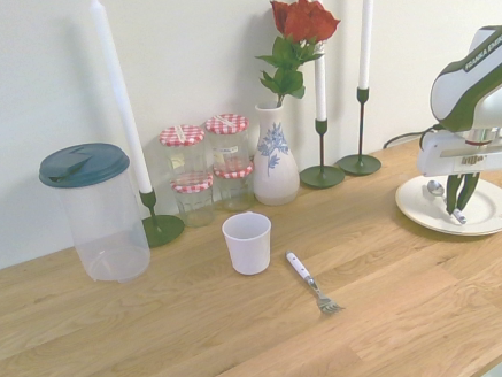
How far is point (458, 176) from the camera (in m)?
0.86
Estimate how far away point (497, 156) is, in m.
0.84
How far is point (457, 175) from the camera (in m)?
0.85
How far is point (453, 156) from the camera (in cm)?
81.7
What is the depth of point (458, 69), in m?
0.62
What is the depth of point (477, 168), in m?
0.84
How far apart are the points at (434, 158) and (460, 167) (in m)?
0.06
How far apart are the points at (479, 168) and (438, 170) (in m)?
0.08
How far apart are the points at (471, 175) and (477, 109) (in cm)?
24.5
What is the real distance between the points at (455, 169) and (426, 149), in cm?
7.7
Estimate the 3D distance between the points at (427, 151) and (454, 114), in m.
0.16
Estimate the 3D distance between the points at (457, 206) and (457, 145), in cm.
15.2
